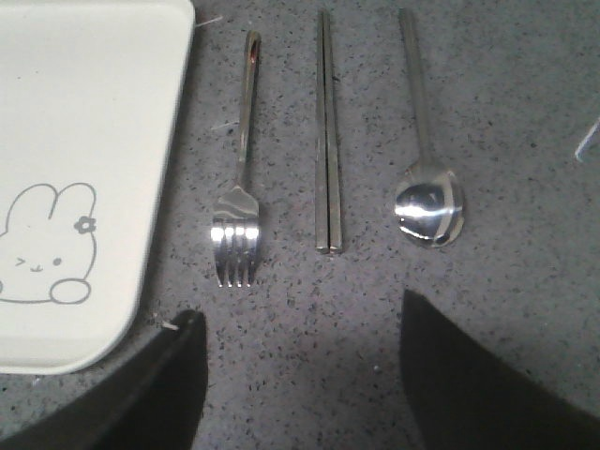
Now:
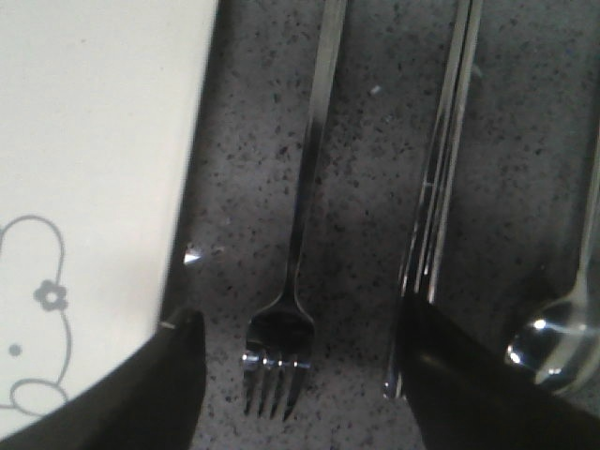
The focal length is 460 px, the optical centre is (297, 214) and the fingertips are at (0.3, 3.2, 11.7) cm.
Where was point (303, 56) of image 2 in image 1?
[237, 89]
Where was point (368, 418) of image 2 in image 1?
[313, 275]
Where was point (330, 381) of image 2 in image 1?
[279, 254]
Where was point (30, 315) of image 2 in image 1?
[70, 238]
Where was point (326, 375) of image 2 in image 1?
[276, 251]
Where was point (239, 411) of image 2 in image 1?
[215, 284]
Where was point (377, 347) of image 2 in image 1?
[309, 227]
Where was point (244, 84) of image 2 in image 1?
[204, 105]
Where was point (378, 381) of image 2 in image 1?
[314, 248]
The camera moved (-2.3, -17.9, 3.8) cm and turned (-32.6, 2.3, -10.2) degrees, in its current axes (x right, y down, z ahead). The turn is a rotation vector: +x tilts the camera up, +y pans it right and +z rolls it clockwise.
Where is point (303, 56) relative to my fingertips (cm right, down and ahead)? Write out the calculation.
Same point in image 1: (237, 89)
Lens distortion: small
With the camera's turn undone = (237, 89) rotated by (32.6, -2.3, 10.2) degrees = (251, -312)
Disparity in y = -312 − 56 = -368 px
Pixels from centre = -312 − 214 = -526 px
Depth = (focal length × move down − pixels from centre × move ahead) ÷ disparity = (460 × (-17.9) − (-526) × 3.8) ÷ (-368) = (-8234 − (-1998.8)) ÷ (-368) = -6235.2 ÷ (-368) = 16.9 cm
Right of the camera = (x − centre x) × depth ÷ focal length = (303 − 297) × 16.9 ÷ 460 = 0.2 cm
Down from the camera = (y − centre y) × depth ÷ focal length = (56 − 214) × 16.9 ÷ 460 = -5.8 cm
Offset = (right, down, depth) − fingertips = (0.2, -5.8, 16.9) − (0.3, 3.2, 11.7) = (-0.1, -9.0, 5.2) cm
If I closed now, would that point be between the fingertips? no
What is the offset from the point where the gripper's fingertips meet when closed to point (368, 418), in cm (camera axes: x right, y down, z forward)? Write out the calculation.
Same point in image 1: (313, 275)
Lens distortion: small
With the camera's turn undone = (313, 275) rotated by (32.6, -2.3, 10.2) degrees = (308, 1)
Disparity in y = 1 − 418 = -417 px
Pixels from centre = 1 − 214 = -213 px
Depth = (focal length × move down − pixels from centre × move ahead) ÷ disparity = (460 × (-17.9) − (-213) × 3.8) ÷ (-417) = (-8234 − (-809.4)) ÷ (-417) = -7424.6 ÷ (-417) = 17.8 cm
Right of the camera = (x − centre x) × depth ÷ focal length = (368 − 297) × 17.8 ÷ 460 = 2.7 cm
Down from the camera = (y − centre y) × depth ÷ focal length = (418 − 214) × 17.8 ÷ 460 = 7.9 cm
Offset = (right, down, depth) − fingertips = (2.7, 7.9, 17.8) − (0.3, 3.2, 11.7) = (2.4, 4.7, 6.1) cm
If I closed now, would that point be between the fingertips? no
